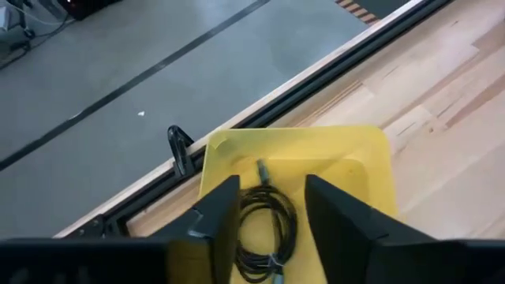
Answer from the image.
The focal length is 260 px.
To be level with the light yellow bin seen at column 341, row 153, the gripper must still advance 7.6 inches.
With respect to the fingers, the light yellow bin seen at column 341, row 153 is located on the right.
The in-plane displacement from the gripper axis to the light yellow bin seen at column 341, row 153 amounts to 3.8 inches to the right and 2.4 inches down.
